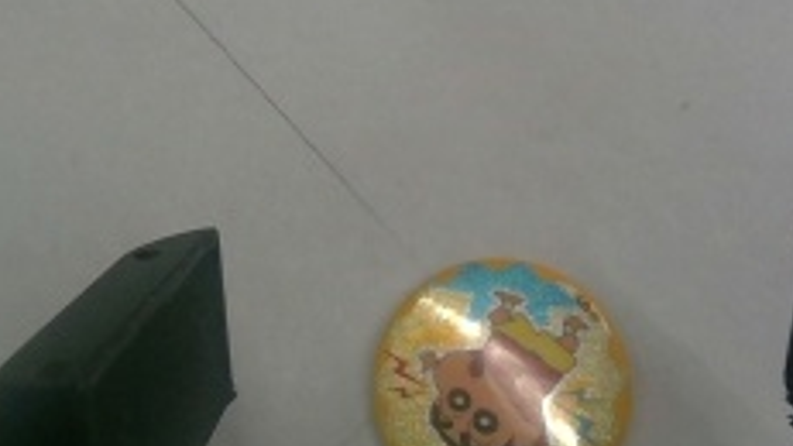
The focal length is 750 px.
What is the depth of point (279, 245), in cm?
14.2
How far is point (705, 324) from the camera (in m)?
0.14
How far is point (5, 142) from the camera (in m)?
0.15
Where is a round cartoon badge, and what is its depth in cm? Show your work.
Pixel: (499, 385)
Endpoints: (375, 391), (629, 391)
Apparent size = 629 - 375 = 254 px
True size ≈ 4.3 cm
Distance from the camera = focal length · true size / apparent size = 750 · 4.3 / 254 = 12.7 cm
